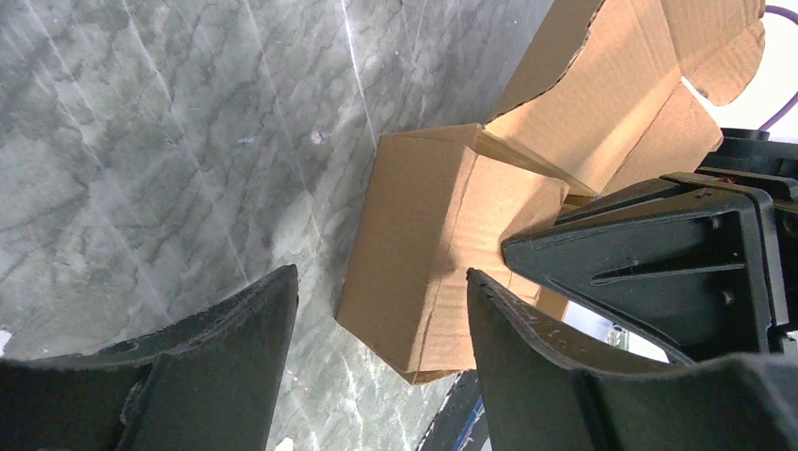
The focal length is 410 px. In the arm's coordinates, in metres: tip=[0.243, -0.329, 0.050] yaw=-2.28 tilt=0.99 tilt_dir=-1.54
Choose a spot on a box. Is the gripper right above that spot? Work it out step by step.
Box: pixel (477, 168)
Where the gripper would land: (316, 250)
Offset right in the image ≈ 0.031 m
Offset up in the image ≈ 0.038 m
Image right, in the arm's axes = (cos(yaw), sin(yaw)) = (cos(-2.28), sin(-2.28)) = (-0.651, -0.759)
Image up, in the arm's axes = (-sin(yaw), cos(yaw)) = (0.759, -0.651)
Move = offset right × image right + offset up × image up = 0.031 × (-0.651, -0.759) + 0.038 × (0.759, -0.651) = (0.009, -0.048) m
New position = tip + move = (0.243, -0.329) + (0.009, -0.048) = (0.252, -0.377) m
Length of the move = √(0.009² + (-0.048)²) = 0.049 m
Lined up (within 0.02 m)? 0.049 ≥ 0.02, so no
